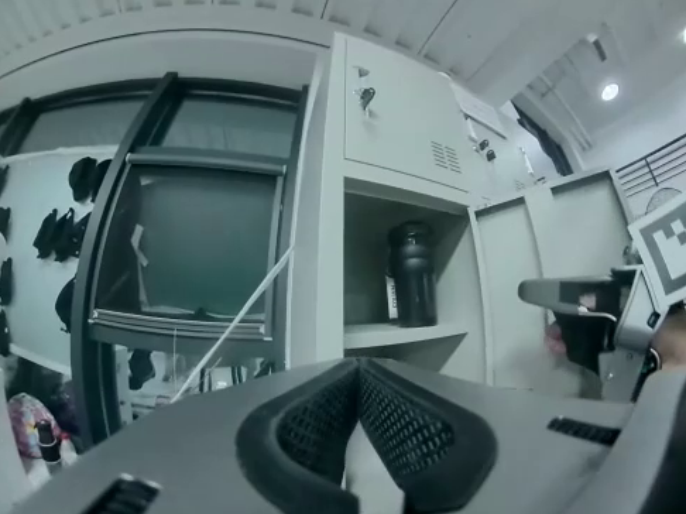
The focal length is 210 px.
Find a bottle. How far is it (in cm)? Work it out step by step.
Location: (410, 274)
Opposite edges: (390, 275), (434, 273)
Size in the image = √((434 - 390)² + (275 - 273)²) = 44 px
Actual size ≈ 8.0 cm
Depth = focal length × actual size / size in the image = 210 × 8.0 / 44 = 38.2 cm
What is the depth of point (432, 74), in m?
0.507
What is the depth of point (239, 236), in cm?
102.6
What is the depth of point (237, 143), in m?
1.191
